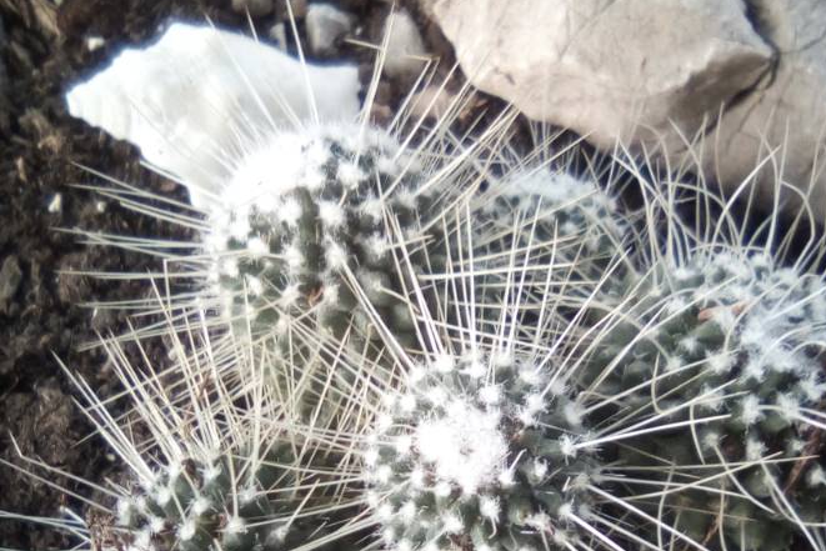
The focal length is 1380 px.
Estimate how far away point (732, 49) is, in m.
0.34
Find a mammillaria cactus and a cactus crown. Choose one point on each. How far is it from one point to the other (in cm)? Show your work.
Mammillaria cactus: pixel (480, 470), depth ≈ 25.5 cm
Cactus crown: pixel (745, 387), depth ≈ 27.6 cm
Difference across the image ≈ 5.5 cm
Depth difference = 27.6 - 25.5 = 2.1 cm
Total distance = √(difference across the image² + depth difference²) = √(5.5² + 2.1²) = 5.9 cm
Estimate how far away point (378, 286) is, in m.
0.29
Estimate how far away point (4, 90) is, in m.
0.40
